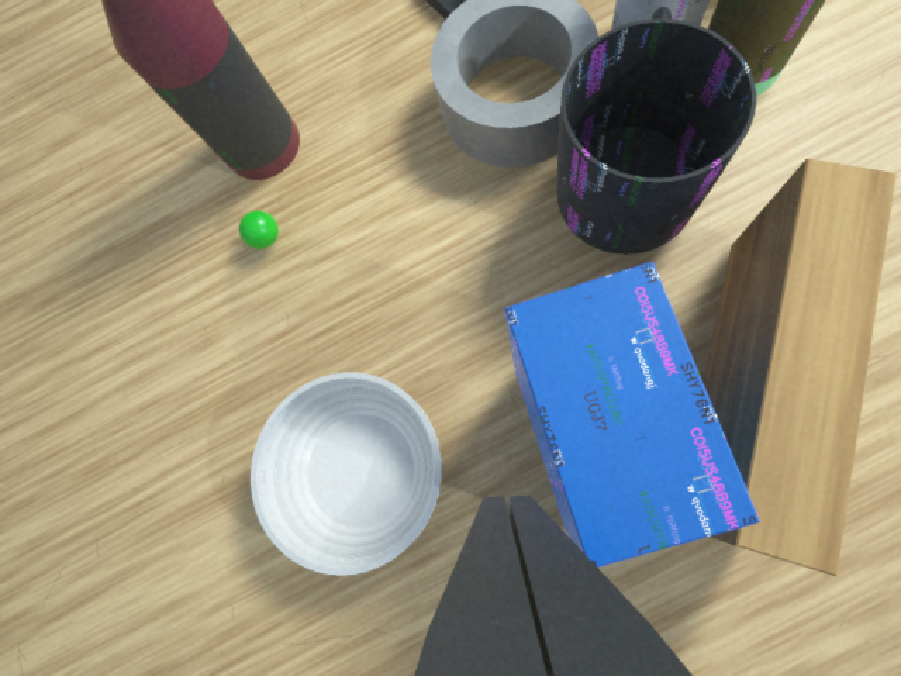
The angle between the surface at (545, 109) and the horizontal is 0°.
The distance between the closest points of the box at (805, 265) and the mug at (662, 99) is 2.9 cm.
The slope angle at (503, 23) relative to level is 90°.
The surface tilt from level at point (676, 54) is 90°.
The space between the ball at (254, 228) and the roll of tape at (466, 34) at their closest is 14.3 cm.
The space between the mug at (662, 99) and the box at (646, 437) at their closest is 6.2 cm.
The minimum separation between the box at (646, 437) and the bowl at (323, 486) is 5.7 cm.
